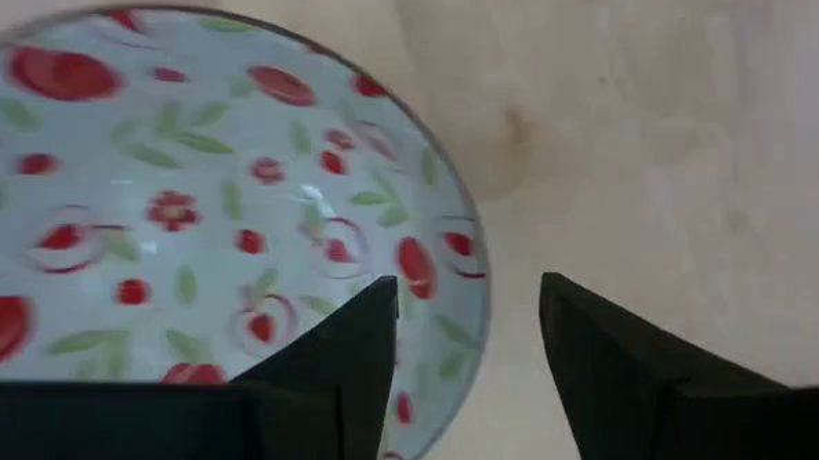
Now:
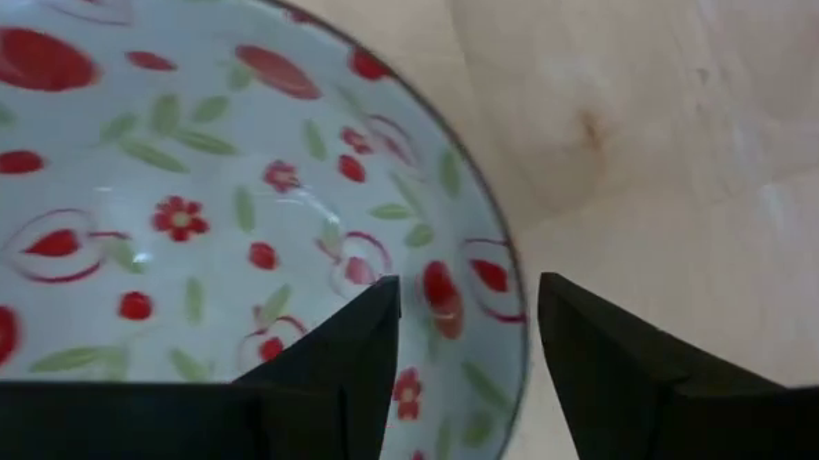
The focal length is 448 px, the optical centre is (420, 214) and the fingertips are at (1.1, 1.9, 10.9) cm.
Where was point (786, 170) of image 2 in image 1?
[669, 160]
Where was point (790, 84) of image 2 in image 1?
[667, 91]
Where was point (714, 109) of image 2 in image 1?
[612, 110]
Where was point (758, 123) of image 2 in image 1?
[644, 122]
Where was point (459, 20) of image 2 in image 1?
[408, 29]
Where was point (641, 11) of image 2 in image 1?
[554, 29]
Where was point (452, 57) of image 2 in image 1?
[402, 61]
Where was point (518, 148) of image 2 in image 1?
[458, 140]
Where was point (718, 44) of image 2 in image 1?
[613, 57]
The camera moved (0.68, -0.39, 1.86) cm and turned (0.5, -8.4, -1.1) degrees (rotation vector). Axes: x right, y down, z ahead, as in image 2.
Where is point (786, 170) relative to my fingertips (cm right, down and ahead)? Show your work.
Same point in image 1: (669, 160)
Lens distortion: small, but the parallax is too slight for a reliable depth
Estimated depth ≈ 12.5 cm
Right of the camera = (x − centre x) × depth / focal length = (786 − 420) × 12.5 / 448 = 10.2 cm
Down from the camera = (y − centre y) × depth / focal length = (170 − 214) × 12.5 / 448 = -1.2 cm
From the fingertips = (right, down, depth) − fingertips = (10.2, -1.2, 12.5) − (1.1, 1.9, 10.9) = (9.1, -3.1, 1.6) cm
Between the fingers? no
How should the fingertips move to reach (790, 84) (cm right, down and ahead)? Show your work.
Same point in image 1: (667, 91)
Lens distortion: small
With the camera's turn undone = (667, 91) rotated by (-0.5, 8.4, 1.1) degrees = (763, 89)
Shift in x = 763 − 790 = -27 px
Pixels from centre = 763 − 420 = 343 px
Depth = (focal length × move right − pixels from centre × move ahead) / shift = (448 × 0.68 − 343 × 1.86) / (-27) = (304.64 − 637.98) / (-27) = -333.34 / (-27) = 12.3 cm
Right of the camera = (x − centre x) × depth / focal length = (790 − 420) × 12.3 / 448 = 10.2 cm
Down from the camera = (y − centre y) × depth / focal length = (84 − 214) × 12.3 / 448 = -3.6 cm
From the fingertips = (right, down, depth) − fingertips = (10.2, -3.6, 12.3) − (1.1, 1.9, 10.9) = (9.1, -5.5, 1.4) cm
Between the fingers? no
